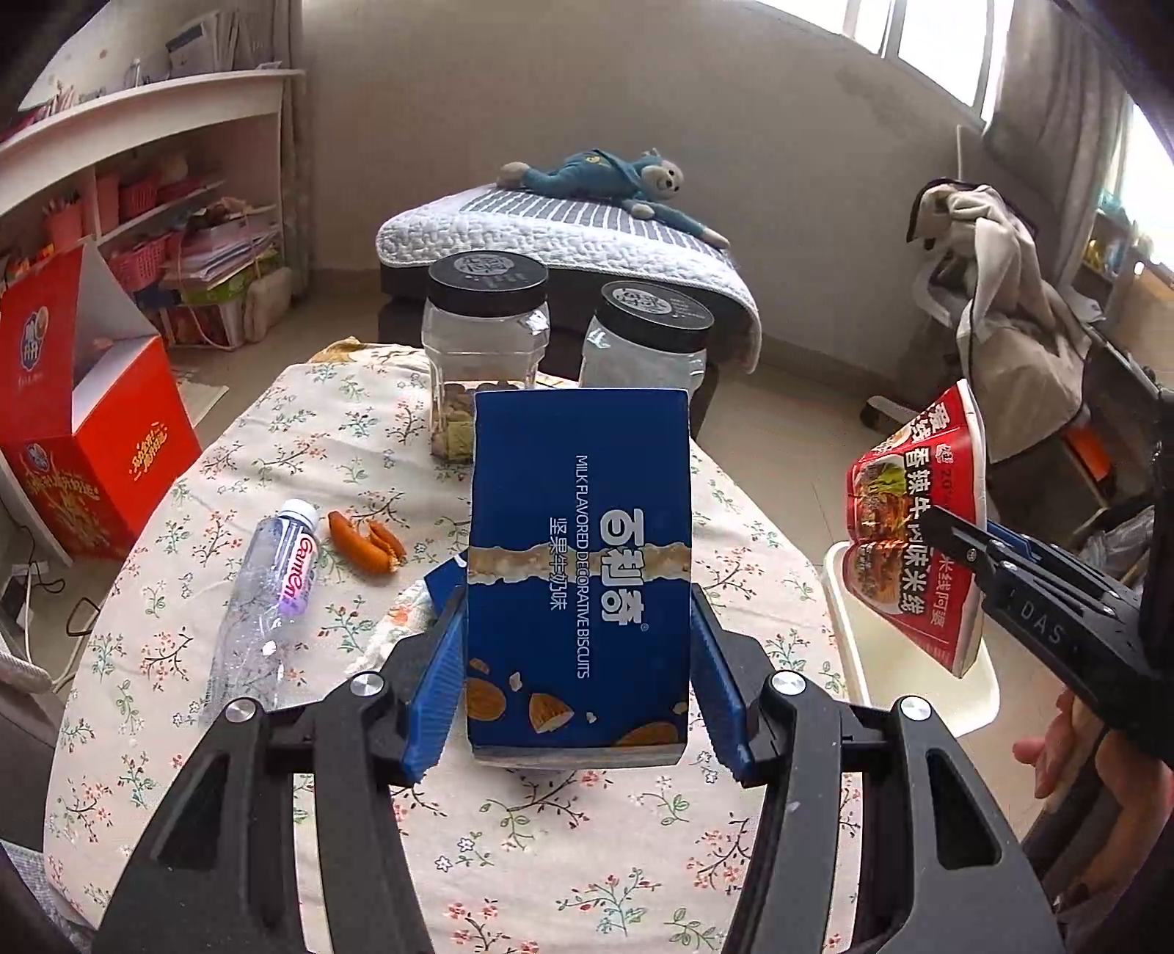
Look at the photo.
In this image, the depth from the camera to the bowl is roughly 17.7 cm.
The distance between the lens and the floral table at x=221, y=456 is 35.0 cm.
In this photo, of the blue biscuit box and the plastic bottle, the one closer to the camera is the blue biscuit box.
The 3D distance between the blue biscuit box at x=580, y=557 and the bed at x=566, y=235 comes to 58.7 cm.
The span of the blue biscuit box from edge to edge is 5.4 cm.
